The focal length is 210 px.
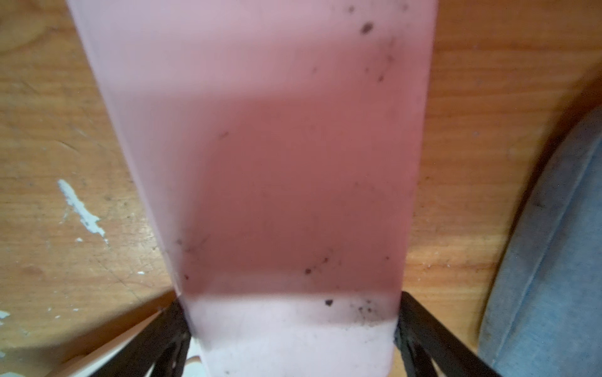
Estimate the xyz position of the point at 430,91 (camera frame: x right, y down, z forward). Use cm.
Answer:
(5.5, -3.4, 8.4)

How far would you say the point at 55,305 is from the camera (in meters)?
0.12

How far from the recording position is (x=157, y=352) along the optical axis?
72 millimetres

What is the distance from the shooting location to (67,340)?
0.417 ft

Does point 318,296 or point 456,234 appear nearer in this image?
point 318,296

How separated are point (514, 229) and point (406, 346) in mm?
83

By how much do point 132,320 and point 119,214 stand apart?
0.07 meters

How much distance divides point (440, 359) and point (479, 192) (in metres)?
0.07

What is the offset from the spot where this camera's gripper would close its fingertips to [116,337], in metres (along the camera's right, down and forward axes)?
(-0.105, 0.037, 0.032)

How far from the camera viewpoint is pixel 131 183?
0.308 feet

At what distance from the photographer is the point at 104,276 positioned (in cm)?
11.2

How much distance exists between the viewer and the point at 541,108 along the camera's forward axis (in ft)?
0.29

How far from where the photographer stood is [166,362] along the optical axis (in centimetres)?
7.9

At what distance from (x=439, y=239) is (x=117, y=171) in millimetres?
157

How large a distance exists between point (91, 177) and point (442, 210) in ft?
0.54

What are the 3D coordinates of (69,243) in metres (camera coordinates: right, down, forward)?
(-0.110, 0.029, 0.104)

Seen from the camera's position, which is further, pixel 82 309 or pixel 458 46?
pixel 82 309

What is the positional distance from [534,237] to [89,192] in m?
0.20

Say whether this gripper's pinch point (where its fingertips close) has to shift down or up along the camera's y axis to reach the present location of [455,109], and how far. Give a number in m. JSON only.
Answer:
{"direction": "up", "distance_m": 0.079}

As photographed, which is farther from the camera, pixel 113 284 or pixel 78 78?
pixel 113 284

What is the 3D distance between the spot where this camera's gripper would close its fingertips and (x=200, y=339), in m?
0.04

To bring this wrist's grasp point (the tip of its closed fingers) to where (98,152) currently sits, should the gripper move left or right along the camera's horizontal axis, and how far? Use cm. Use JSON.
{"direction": "left", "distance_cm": 8.1}

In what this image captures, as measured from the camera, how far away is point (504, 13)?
76 mm

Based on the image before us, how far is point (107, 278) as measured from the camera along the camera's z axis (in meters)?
0.11

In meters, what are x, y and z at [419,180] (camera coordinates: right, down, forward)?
(0.058, -0.001, 0.098)
